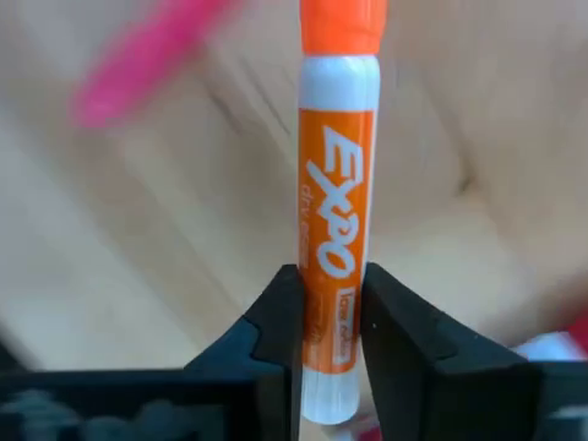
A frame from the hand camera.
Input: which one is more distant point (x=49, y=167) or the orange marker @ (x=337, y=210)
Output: point (x=49, y=167)
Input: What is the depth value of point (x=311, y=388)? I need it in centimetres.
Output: 9.8 centimetres
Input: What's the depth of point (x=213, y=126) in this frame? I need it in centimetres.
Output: 12.4 centimetres
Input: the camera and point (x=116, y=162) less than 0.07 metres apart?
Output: no
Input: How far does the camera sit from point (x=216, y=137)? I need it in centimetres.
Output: 12.5 centimetres
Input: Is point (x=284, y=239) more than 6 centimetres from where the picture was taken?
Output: yes
